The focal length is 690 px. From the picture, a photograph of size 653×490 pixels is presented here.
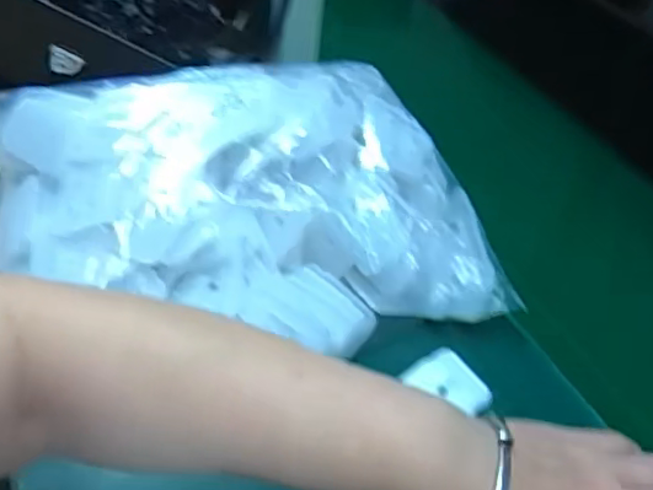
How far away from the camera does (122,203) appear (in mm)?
444

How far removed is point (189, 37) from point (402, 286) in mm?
380

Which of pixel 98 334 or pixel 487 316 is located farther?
pixel 487 316

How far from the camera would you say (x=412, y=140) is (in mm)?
512

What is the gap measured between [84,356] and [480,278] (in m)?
0.283

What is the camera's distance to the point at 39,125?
0.497 metres

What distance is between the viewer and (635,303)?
55.4 centimetres

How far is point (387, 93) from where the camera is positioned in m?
0.539

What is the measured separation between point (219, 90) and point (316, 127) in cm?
8.0

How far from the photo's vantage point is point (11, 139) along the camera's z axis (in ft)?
1.664

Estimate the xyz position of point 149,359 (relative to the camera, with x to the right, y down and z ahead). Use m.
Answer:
(-0.072, 0.047, 0.281)

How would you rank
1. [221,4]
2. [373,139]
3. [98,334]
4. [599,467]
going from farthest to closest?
[221,4] → [373,139] → [599,467] → [98,334]

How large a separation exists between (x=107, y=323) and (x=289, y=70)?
30.6 centimetres

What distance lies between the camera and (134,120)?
47.9 cm

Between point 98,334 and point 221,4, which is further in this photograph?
point 221,4

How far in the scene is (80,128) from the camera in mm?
482

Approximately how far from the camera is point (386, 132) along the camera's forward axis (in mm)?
507

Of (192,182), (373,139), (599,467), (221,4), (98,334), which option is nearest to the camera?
(98,334)

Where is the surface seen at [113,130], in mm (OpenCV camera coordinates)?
(-145, -78, 475)

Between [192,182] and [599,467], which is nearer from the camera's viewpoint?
[599,467]

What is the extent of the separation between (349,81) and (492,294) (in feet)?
0.628

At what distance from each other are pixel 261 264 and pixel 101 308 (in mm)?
201

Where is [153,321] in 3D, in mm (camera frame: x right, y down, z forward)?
(-73, 32, 290)
